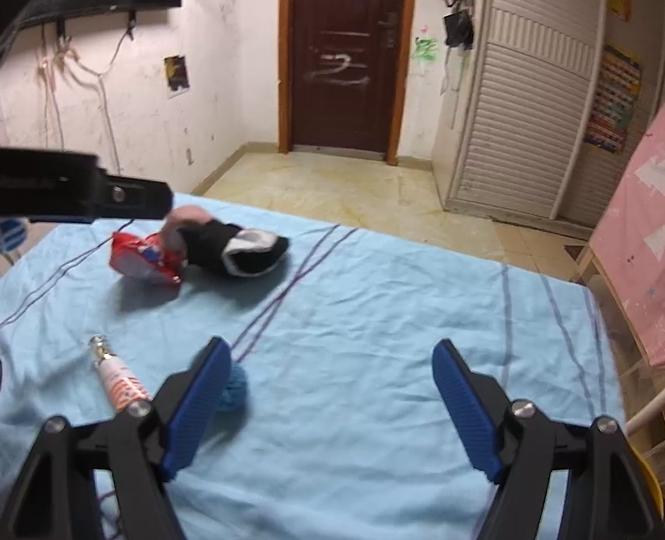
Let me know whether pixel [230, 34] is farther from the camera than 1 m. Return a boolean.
True

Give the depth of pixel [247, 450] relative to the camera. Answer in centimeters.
Somewhere near 14.5 cm.

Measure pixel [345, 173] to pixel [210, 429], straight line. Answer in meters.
The distance is about 2.125 m.

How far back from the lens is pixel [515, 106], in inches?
Estimated at 53.1 in.

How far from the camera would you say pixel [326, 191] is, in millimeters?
The depth is 1929 mm.

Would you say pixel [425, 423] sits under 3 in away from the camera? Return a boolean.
False

